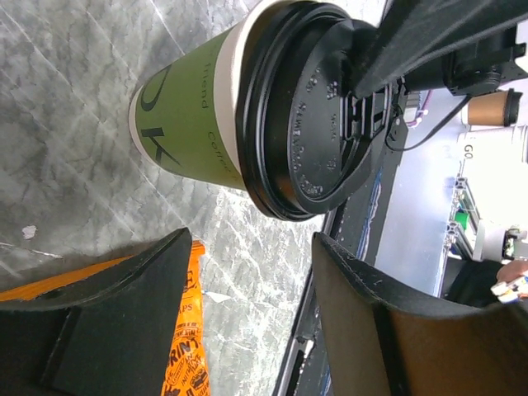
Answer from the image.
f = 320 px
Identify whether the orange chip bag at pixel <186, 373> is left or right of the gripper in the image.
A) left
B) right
A)
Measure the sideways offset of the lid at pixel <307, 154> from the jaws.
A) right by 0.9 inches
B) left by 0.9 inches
A)
